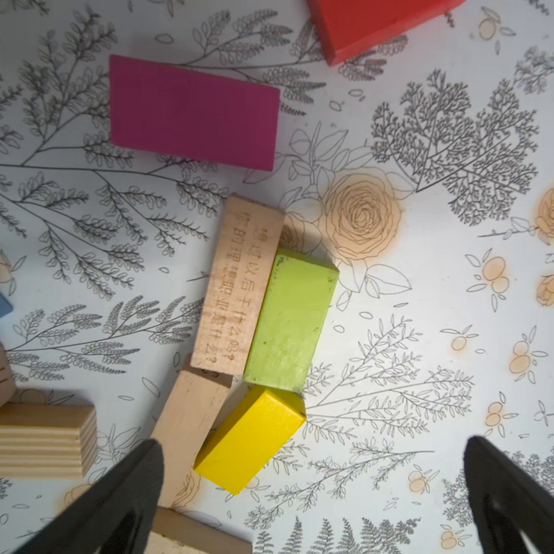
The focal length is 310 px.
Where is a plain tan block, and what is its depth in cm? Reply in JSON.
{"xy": [190, 421], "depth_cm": 15.1}
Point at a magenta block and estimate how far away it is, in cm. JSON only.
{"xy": [193, 111], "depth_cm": 11.5}
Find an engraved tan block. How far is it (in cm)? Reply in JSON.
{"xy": [232, 288], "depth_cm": 13.5}
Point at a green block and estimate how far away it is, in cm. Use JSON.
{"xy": [292, 318], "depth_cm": 14.1}
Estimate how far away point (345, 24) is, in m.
0.112
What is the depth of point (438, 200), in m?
0.149
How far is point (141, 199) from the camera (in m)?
0.134
